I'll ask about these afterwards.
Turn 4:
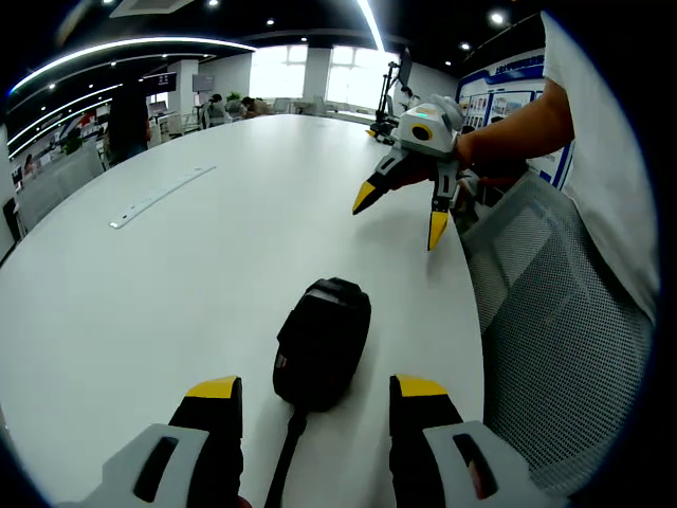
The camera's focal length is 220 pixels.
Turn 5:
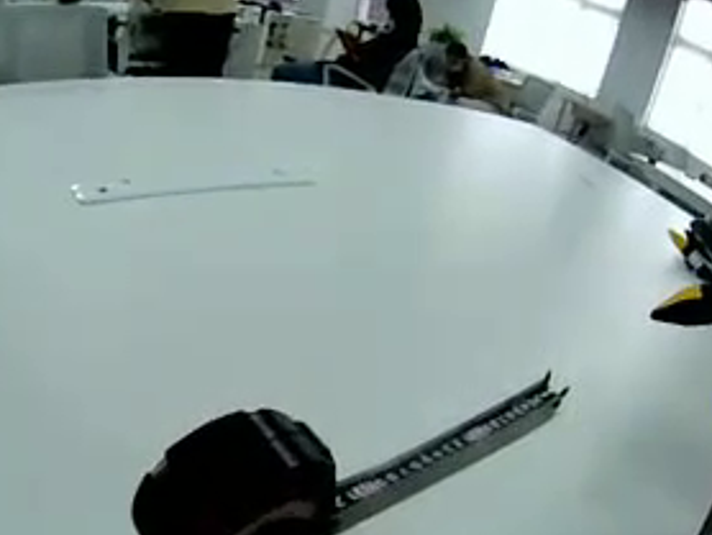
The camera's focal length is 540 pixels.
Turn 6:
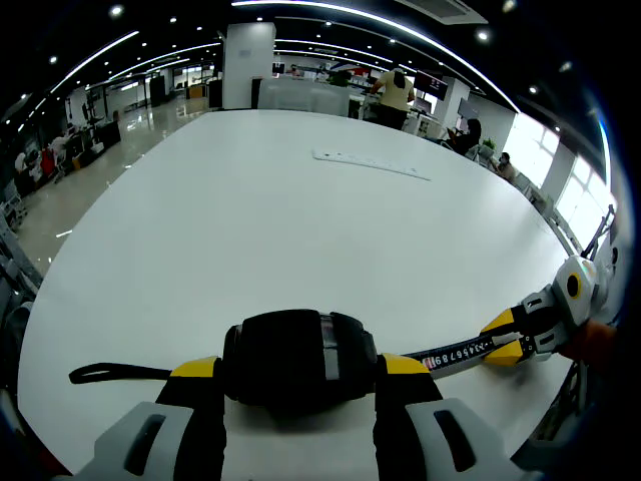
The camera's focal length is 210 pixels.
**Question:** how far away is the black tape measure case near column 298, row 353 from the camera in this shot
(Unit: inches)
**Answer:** 3.2 in.

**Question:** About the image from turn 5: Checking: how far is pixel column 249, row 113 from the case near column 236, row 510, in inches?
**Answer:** 32.6 in.

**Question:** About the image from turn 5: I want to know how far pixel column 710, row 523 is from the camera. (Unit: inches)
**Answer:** 13.0 in.

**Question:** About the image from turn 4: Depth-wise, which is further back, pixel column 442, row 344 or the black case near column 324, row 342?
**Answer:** Pixel column 442, row 344.

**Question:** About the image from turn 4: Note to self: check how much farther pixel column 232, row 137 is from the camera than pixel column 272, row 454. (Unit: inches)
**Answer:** 24.8 in.

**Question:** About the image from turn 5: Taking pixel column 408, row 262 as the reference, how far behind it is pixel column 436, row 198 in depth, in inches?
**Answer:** 8.0 in.

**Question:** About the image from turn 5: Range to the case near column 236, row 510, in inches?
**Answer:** 7.0 in.

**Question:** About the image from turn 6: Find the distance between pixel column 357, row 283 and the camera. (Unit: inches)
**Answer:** 8.1 in.

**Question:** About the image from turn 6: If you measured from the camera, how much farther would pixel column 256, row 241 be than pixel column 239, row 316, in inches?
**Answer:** 2.4 in.

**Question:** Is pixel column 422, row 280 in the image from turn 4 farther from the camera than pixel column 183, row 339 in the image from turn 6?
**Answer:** Yes.

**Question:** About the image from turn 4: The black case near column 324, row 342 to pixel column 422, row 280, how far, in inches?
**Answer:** 7.7 in.

